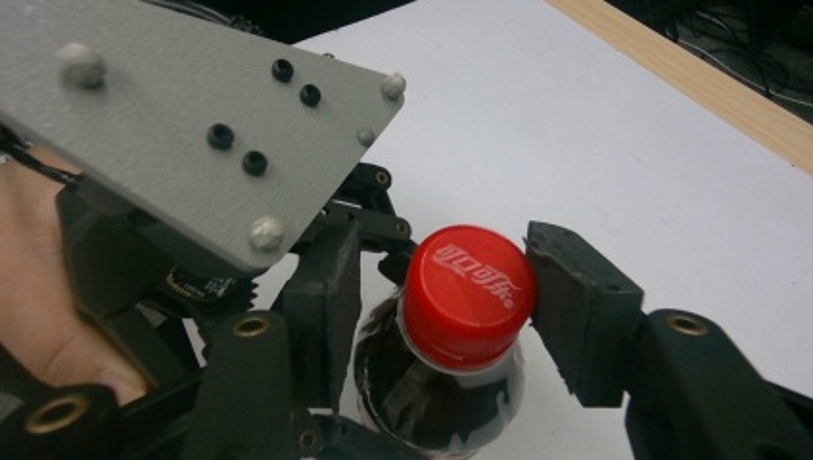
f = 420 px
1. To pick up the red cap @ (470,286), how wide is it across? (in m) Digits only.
0.033
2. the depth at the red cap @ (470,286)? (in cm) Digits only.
10.3
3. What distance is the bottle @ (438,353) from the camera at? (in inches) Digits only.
4.1
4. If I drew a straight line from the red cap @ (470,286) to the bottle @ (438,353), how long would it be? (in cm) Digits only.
1.9
